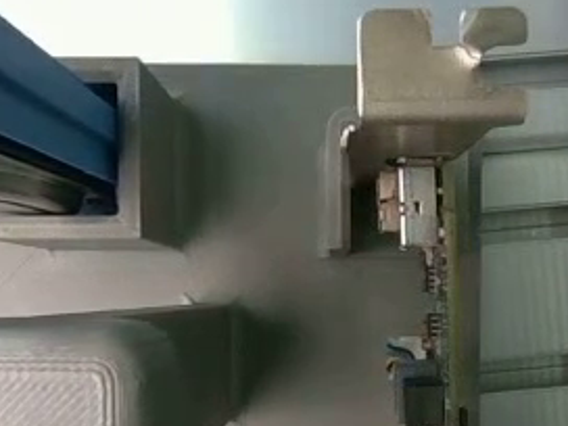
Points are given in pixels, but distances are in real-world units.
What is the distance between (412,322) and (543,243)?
4.2 cm

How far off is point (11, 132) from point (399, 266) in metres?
0.111

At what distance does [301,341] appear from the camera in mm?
213

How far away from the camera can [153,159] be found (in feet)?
0.619

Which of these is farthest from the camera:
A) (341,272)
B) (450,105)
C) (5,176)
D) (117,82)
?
(341,272)

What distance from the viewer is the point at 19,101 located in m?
0.134

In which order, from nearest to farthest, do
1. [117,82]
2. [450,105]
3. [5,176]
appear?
[450,105], [5,176], [117,82]

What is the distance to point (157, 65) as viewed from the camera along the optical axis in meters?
0.223

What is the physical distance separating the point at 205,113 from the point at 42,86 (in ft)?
0.271

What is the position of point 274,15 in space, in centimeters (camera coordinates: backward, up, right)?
(-22.7, 5.1, -0.2)

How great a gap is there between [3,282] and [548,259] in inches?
5.63

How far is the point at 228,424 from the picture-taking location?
212 mm

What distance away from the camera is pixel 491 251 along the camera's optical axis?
21.6 cm

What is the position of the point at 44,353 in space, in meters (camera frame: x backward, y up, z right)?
(-0.076, -0.013, -0.022)

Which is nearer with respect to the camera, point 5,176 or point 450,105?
point 450,105

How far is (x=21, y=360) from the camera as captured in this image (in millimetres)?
76

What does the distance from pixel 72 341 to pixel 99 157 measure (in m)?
0.100

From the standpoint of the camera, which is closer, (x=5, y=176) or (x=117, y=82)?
(x=5, y=176)

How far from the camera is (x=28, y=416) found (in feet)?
0.245

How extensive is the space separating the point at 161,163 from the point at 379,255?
0.059 m

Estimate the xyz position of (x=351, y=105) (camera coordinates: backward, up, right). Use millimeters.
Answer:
(-217, 27, 18)

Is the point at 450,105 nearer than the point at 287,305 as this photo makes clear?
Yes

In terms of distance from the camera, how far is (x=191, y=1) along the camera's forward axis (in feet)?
0.752
